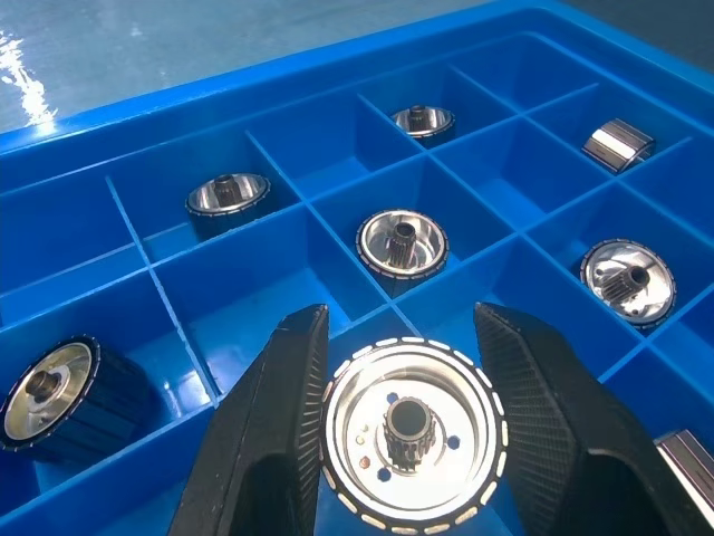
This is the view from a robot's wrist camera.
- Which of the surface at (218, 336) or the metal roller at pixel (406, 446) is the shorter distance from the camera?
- For the surface at (218, 336) versus the metal roller at pixel (406, 446), closer to the camera is the metal roller at pixel (406, 446).
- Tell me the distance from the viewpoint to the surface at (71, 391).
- The range from the camera to the surface at (71, 391) is 12.6 cm.
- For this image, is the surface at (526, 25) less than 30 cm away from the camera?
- Yes.
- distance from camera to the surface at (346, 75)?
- The depth of the surface at (346, 75) is 18.6 cm.
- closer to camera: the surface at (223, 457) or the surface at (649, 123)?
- Between the surface at (223, 457) and the surface at (649, 123), the one closer to the camera is the surface at (223, 457).
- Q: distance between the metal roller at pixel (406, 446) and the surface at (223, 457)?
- Taking depth into account, the metal roller at pixel (406, 446) and the surface at (223, 457) are 3.4 cm apart.
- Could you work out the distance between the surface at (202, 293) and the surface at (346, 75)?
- The surface at (346, 75) lies at a distance from the surface at (202, 293) of about 10.8 cm.
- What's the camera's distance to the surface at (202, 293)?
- From the lens, the surface at (202, 293) is about 16.0 cm away.
